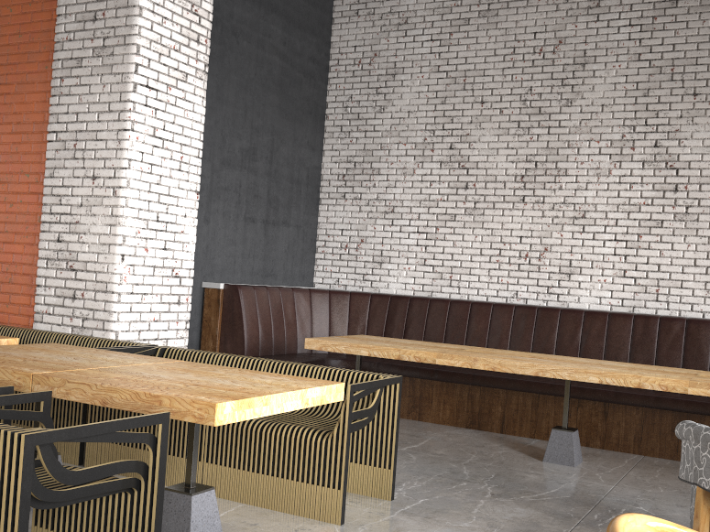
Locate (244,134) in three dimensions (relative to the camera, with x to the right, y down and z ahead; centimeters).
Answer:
(-108, -128, 796)

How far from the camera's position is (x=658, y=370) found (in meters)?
5.89

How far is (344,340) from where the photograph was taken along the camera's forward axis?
6.74 metres

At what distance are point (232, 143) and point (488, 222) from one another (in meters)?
2.69

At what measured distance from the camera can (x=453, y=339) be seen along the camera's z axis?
783 cm

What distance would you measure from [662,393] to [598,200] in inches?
80.2

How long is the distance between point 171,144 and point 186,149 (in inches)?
6.7

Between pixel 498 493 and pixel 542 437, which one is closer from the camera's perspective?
pixel 498 493

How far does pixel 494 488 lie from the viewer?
16.8ft

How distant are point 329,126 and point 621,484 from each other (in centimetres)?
532

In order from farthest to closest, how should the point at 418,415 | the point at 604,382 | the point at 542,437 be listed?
the point at 418,415 → the point at 542,437 → the point at 604,382

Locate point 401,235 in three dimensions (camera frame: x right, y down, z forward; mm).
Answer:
(505, -325, 8745)

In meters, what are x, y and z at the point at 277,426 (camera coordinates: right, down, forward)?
(-0.42, 0.87, 4.40)

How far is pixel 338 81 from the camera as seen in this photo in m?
9.22

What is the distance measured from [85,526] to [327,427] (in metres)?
1.54

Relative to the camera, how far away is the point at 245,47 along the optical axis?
7.90 m

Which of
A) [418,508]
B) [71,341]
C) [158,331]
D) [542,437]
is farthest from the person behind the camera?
[542,437]

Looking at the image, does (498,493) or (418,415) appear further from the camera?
(418,415)

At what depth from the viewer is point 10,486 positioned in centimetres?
251

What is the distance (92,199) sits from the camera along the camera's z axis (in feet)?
19.7

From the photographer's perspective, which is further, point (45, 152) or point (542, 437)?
point (542, 437)

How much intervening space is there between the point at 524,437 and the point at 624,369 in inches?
59.3

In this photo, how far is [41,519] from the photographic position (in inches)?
130
